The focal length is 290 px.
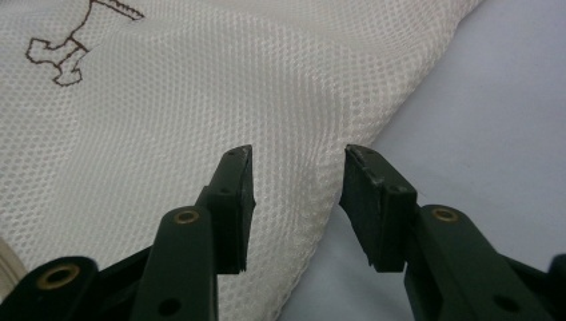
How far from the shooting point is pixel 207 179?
131 mm

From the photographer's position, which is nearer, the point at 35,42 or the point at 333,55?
the point at 333,55

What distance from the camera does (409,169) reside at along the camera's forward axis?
13.0 centimetres

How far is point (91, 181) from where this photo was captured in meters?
0.150

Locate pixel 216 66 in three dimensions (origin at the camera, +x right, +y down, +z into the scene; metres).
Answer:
(-0.036, -0.051, 0.159)

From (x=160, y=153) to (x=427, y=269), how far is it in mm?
128

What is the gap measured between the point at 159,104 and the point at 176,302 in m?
0.135

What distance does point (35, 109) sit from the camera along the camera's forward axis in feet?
0.567

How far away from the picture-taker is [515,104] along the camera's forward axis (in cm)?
13.4

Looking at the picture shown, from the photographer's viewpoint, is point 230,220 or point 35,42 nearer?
point 230,220

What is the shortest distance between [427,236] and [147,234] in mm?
108

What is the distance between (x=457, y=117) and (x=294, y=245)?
0.327ft

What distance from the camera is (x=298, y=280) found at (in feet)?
0.330

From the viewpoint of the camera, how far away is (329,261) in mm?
117

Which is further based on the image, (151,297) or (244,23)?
(244,23)

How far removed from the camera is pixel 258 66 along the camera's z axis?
147 mm

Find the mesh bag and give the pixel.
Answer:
(200,86)

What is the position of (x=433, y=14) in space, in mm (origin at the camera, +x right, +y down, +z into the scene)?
(77, -75, 148)
